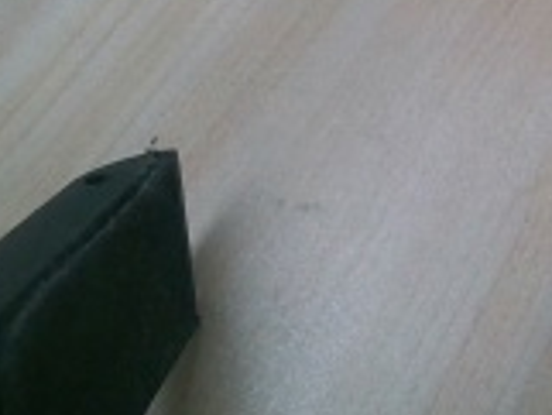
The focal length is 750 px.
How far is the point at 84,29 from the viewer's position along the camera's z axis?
0.427ft

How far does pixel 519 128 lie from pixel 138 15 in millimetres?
66

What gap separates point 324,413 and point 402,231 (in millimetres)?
27

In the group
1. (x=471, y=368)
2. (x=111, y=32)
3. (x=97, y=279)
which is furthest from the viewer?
(x=111, y=32)

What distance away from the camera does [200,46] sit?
0.12 metres

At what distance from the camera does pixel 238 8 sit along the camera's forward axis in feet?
0.42

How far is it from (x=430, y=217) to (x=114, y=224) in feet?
0.16

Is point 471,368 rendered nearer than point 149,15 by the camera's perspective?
Yes

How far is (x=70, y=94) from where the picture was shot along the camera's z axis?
0.12 metres

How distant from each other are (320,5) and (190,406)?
0.07 m

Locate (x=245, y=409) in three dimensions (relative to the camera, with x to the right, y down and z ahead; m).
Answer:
(-0.003, 0.026, 0.100)

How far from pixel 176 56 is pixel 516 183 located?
0.06 m

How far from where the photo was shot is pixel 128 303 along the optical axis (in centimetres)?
7.9

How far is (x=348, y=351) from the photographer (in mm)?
101

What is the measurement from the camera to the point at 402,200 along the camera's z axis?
0.11 metres

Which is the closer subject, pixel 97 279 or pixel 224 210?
pixel 97 279

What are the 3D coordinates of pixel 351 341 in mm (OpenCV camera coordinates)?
(10, 18, 101)

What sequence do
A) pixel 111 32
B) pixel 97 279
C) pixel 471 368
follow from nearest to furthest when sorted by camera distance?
pixel 97 279
pixel 471 368
pixel 111 32

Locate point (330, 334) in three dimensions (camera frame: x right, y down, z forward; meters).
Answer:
(0.008, 0.017, 0.102)

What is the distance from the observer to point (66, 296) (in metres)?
0.07

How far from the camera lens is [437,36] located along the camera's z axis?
0.388ft
